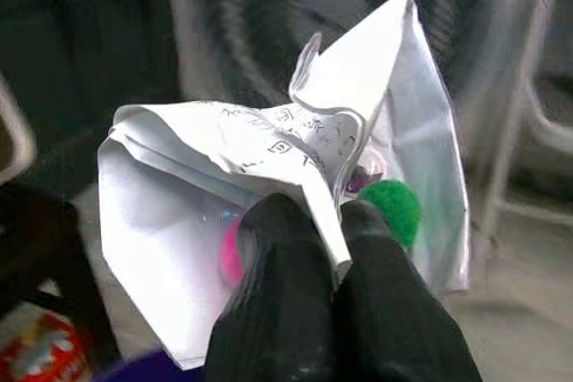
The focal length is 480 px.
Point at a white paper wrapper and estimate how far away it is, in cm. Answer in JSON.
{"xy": [182, 167], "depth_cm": 10.3}
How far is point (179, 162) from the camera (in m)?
0.103
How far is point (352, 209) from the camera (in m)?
0.091
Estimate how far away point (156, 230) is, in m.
0.111
